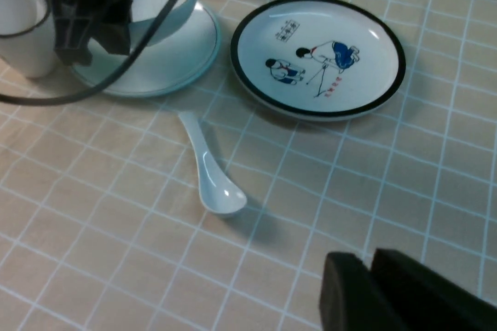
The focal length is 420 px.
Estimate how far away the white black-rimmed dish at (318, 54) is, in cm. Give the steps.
Actual span ≈ 19.2 cm
Opposite edges: (231, 60), (405, 60)
Span in pixels = 405 - 231 = 174 px
Depth = focal length · actual span / span in pixels = 420 · 19.2 / 174 = 46.3 cm
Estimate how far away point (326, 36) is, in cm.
51.1
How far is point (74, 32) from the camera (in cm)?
31.6
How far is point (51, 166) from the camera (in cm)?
42.3
